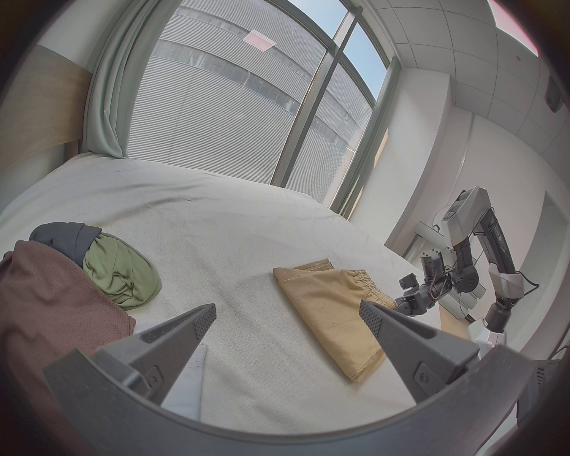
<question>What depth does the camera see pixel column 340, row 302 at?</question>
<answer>26.1 cm.</answer>
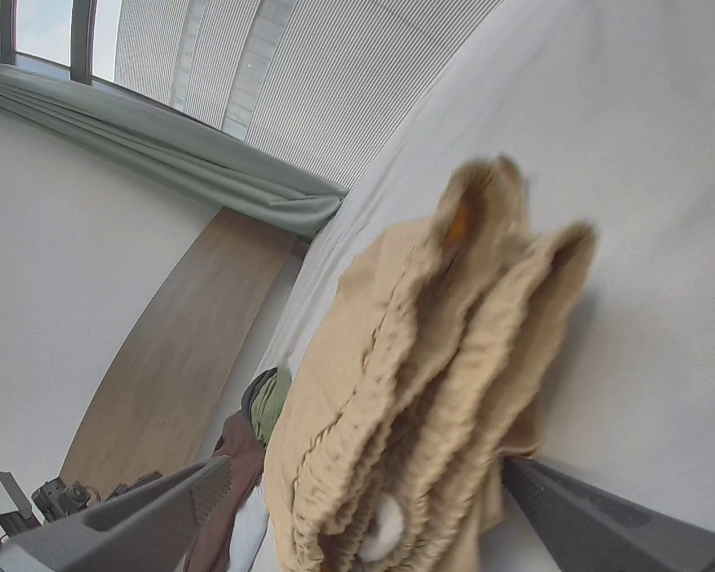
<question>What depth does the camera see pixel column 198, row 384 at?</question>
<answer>87.7 cm.</answer>
